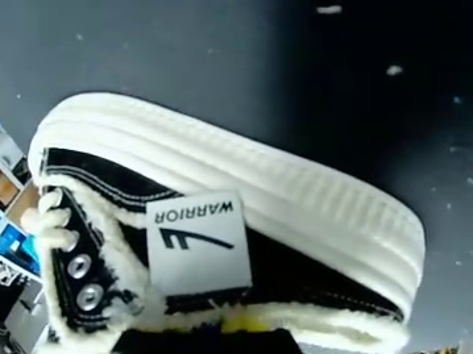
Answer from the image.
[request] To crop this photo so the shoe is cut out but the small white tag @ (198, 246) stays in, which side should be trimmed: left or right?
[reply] right
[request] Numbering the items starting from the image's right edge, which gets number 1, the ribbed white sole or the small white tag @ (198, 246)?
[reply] the ribbed white sole
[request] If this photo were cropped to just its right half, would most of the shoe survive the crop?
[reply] yes
